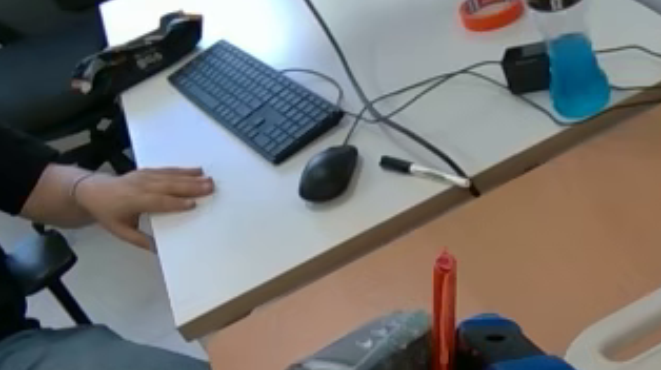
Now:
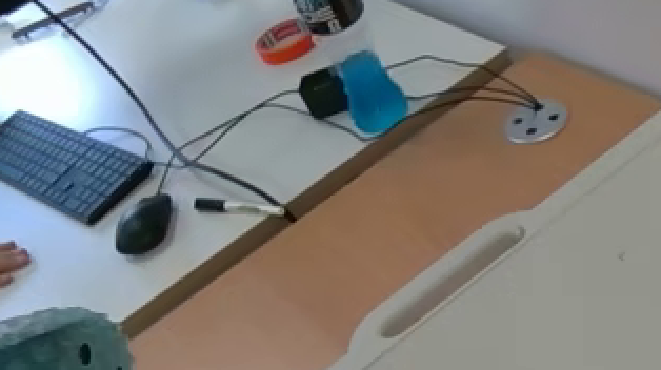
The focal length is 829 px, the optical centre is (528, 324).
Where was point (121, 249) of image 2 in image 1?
[303, 194]
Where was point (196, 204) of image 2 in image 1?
[382, 162]
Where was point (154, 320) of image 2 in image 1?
[325, 272]
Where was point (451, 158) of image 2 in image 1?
[650, 159]
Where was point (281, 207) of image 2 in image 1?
[466, 179]
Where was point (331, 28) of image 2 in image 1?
[552, 5]
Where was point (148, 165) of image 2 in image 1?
[339, 113]
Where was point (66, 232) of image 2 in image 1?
[252, 167]
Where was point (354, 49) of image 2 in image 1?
[569, 29]
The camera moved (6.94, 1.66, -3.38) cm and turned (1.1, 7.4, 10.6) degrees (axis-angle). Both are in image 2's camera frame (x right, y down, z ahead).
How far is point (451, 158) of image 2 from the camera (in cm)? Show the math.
In image 1: (650, 159)
Lens distortion: small
Without the rotation = (650, 159) rotated by (-1.1, -7.4, -10.6) degrees = (512, 167)
Parallax in x = 512 - 451 = 61 px
Pixels from centre = 512 - 528 = -16 px
Depth = (focal length * move right - pixels from centre * move ahead) / parallax = (829 * 6.94 - (-16) * (-3.38)) / 61 = (5753.26 - 54.08) / 61 = 5699.18 / 61 = 93.4 cm
